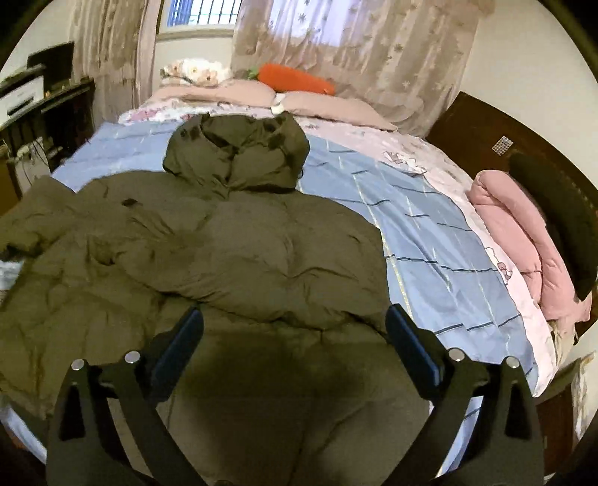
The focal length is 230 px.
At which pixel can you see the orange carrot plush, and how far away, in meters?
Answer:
(295, 80), 1.129 metres
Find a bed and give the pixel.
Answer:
(430, 224)
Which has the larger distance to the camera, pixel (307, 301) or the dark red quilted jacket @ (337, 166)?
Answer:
I'd need a view that shows the dark red quilted jacket, and this one doesn't.
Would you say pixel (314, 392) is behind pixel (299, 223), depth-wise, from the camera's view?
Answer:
nope
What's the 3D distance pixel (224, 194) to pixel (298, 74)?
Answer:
1.220 metres
